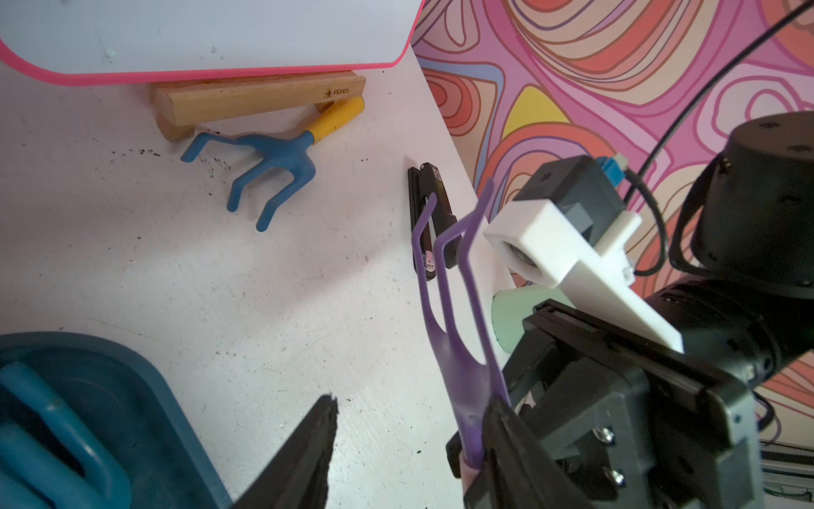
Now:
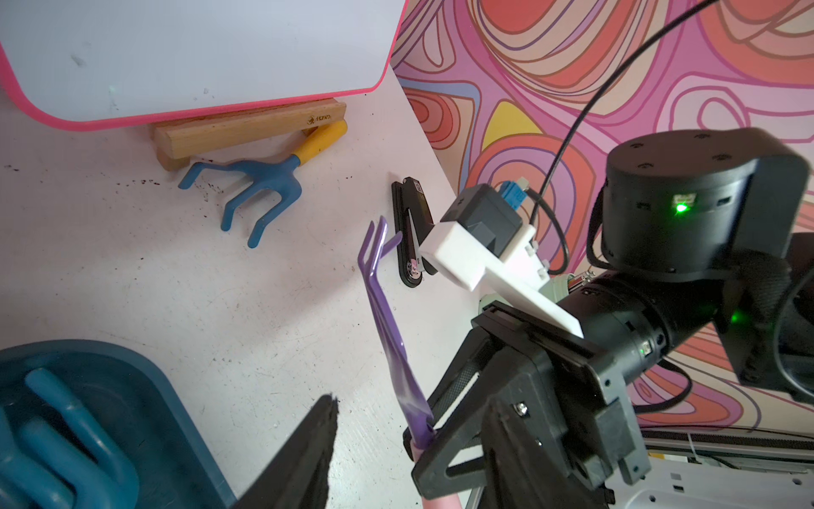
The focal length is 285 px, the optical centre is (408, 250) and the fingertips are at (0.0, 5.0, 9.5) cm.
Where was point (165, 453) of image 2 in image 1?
[161, 455]
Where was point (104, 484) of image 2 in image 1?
[89, 499]
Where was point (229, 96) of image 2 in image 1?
[240, 57]
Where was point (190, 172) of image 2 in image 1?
[194, 143]
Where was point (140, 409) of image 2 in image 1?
[133, 406]
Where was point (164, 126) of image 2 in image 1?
[166, 87]
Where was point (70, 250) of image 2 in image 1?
[56, 224]
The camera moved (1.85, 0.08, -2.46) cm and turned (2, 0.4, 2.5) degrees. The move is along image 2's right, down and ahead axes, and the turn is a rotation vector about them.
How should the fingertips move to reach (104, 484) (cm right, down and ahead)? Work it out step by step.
Match in image 1: (89, 499)
Lens distortion: small
Without the rotation = (89, 499) rotated by (-2, -0.4, -2.5) degrees = (86, 534)
Disparity in y = 534 − 484 = 50 px
Pixels from centre = 534 − 250 = 284 px
Depth = (focal length × move down − pixels from centre × move ahead) / disparity = (285 × 0.08 − 284 × (-2.46)) / 50 = (22.8 − (-698.64)) / 50 = 721.44 / 50 = 14.4 cm
Right of the camera ≈ -15.4 cm
Down from the camera ≈ 11.1 cm
From the fingertips = (right, down, depth) − fingertips = (-15.4, 11.1, 14.4) − (0.0, 5.0, 9.5) = (-15.4, 6.1, 4.9) cm
Between the fingers? no
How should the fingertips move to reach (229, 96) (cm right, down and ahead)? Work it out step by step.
Match in image 1: (240, 57)
Lens distortion: small
Without the rotation = (240, 57) rotated by (-2, -0.4, -2.5) degrees = (233, 78)
Disparity in y = 78 − 96 = -18 px
Pixels from centre = 78 − 250 = -172 px
Depth = (focal length × move down − pixels from centre × move ahead) / disparity = (285 × 0.08 − (-172) × (-2.46)) / (-18) = (22.8 − 423.12) / (-18) = -400.32 / (-18) = 22.2 cm
Right of the camera ≈ -13.9 cm
Down from the camera ≈ -11.3 cm
From the fingertips = (right, down, depth) − fingertips = (-13.9, -11.3, 22.2) − (0.0, 5.0, 9.5) = (-13.9, -16.3, 12.7) cm
Between the fingers? no
